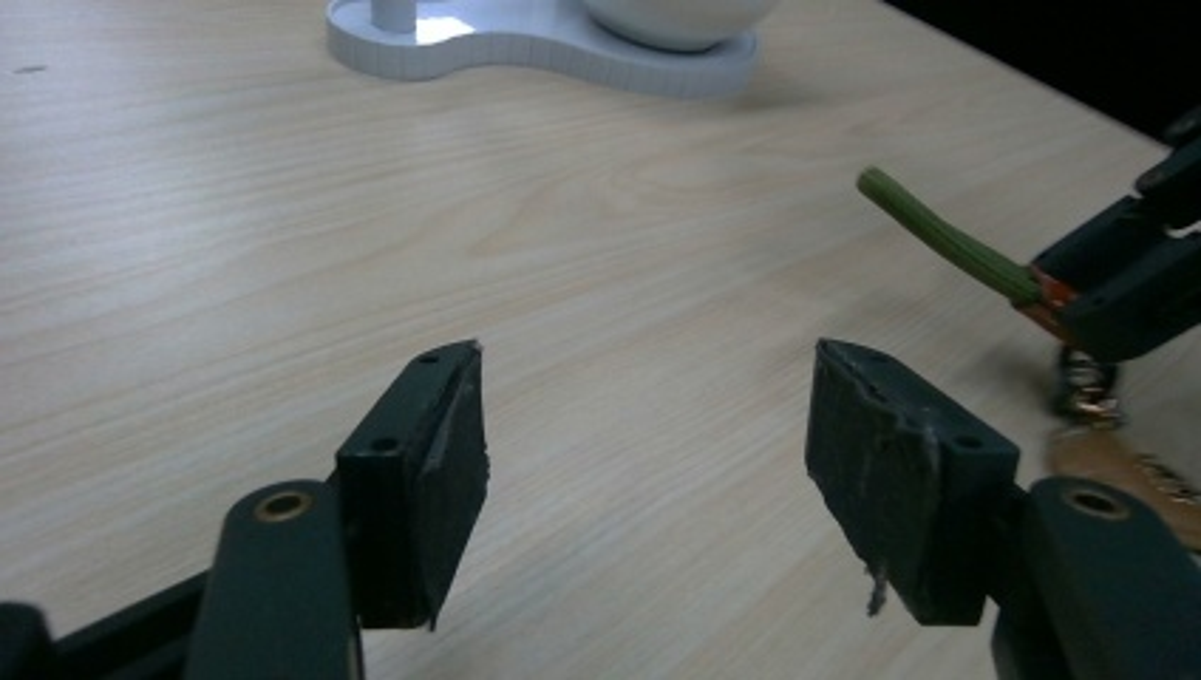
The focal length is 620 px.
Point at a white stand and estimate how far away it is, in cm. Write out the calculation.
Pixel: (539, 35)
Edge pixels: (328, 29), (755, 57)
Apparent span = sqrt((755 - 328)^2 + (57 - 29)^2) = 428 px
Physical span: about 22.1 cm
Distance = focal length * physical span / apparent span = 620 * 22.1 / 428 = 32.0 cm
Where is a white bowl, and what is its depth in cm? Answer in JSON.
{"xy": [678, 29], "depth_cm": 30.3}
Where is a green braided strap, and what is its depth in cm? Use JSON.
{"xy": [987, 264], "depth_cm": 18.7}
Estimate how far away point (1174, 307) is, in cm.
17.4
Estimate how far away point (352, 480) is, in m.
0.068
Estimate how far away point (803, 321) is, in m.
0.217
